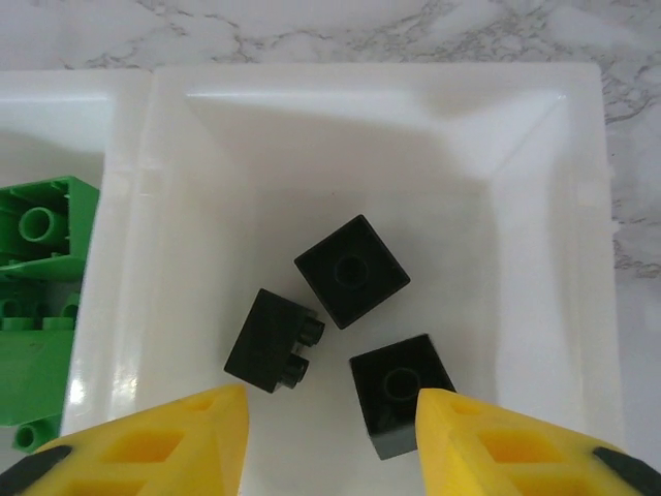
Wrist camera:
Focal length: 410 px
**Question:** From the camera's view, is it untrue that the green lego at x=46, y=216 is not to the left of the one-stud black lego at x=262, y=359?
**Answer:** yes

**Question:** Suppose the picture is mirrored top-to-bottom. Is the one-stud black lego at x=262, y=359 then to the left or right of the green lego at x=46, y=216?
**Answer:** right

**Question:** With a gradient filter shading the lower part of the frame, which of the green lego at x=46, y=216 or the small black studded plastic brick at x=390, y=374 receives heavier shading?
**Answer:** the small black studded plastic brick

